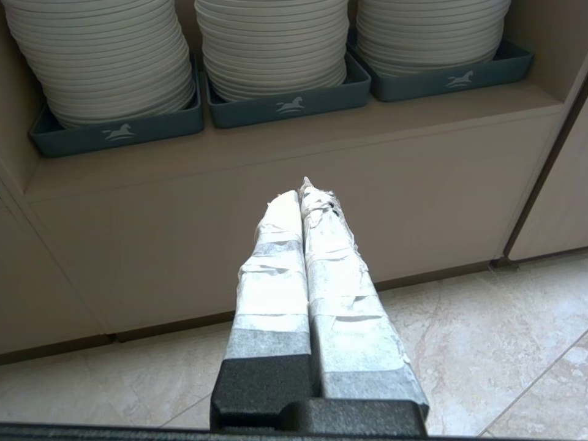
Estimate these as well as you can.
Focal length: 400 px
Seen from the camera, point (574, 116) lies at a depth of 62.9cm.
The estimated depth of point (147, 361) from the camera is 76.1cm.
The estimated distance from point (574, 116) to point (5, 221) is 87.5cm.
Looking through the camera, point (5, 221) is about 53.4cm away.
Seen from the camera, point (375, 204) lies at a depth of 67.2cm.
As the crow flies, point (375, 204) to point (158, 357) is 51.8cm.
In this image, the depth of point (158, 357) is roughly 76.6cm.
